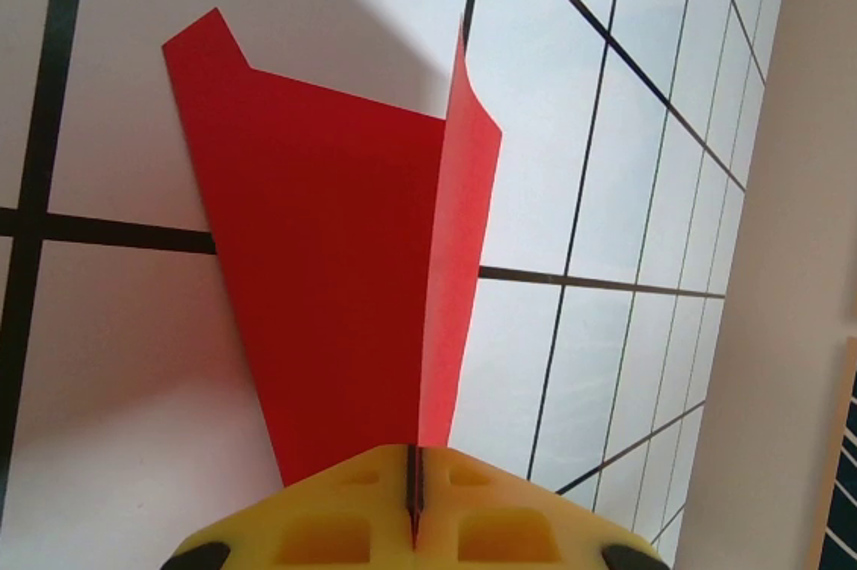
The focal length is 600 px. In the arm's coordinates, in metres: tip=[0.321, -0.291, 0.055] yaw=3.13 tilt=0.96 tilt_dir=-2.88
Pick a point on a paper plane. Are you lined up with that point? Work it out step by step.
Paper plane: at (349, 255)
Going straight down, the gripper lands at: (230, 397)
Offset right in the image ≈ 0.021 m
Offset up in the image ≈ 0.027 m
Image right, in the arm's axes = (cos(yaw), sin(yaw)) = (cos(3.13), sin(3.13)) = (-1.000, 0.012)
Image up, in the arm's axes = (-sin(yaw), cos(yaw)) = (-0.012, -1.000)
Move = offset right × image right + offset up × image up = 0.021 × (-1.000, 0.012) + 0.027 × (-0.012, -1.000) = (-0.021, -0.027) m
Goal = tip + move = (0.321, -0.291) + (-0.021, -0.027) = (0.300, -0.318) m
Distance to move = √((-0.021)² + (-0.027)²) = 0.034 m
Lined up (within 0.02 m)? 0.034 ≥ 0.02, so no
